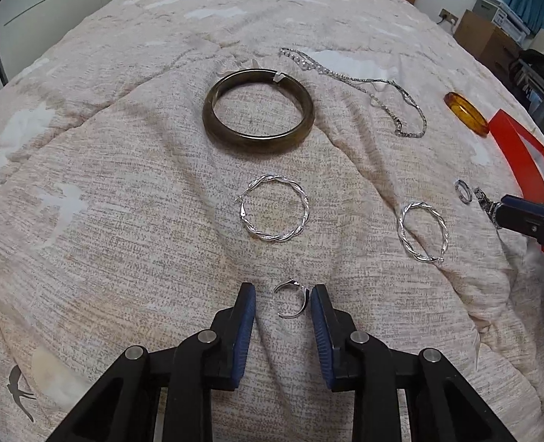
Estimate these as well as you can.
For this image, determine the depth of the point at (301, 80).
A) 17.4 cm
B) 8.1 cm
A
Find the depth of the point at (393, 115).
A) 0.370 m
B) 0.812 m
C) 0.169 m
C
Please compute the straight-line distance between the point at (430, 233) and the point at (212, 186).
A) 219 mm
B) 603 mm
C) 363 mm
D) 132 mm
D
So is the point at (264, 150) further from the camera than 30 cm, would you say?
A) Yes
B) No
B
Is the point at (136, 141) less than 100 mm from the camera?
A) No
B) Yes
A
